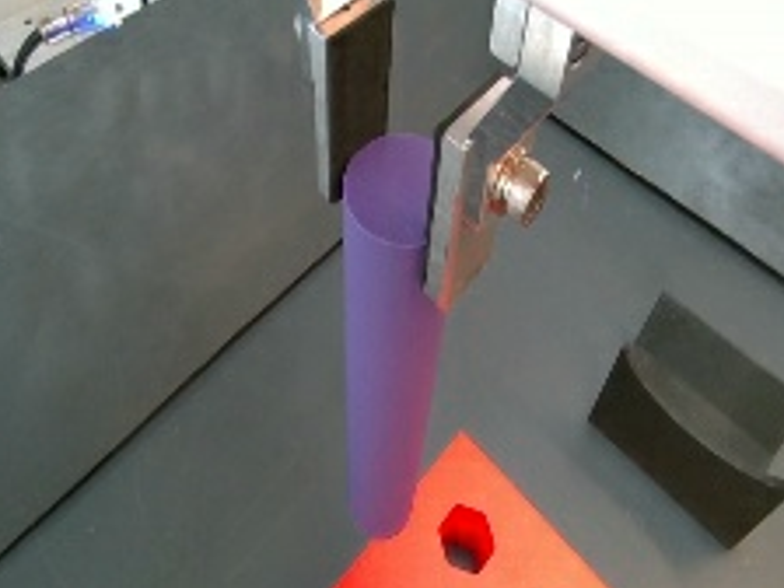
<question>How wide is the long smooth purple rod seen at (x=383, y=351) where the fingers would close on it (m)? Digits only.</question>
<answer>0.031</answer>
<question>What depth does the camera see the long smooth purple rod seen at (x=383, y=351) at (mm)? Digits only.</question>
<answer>173</answer>
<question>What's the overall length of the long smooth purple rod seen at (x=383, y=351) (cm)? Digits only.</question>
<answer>15.4</answer>
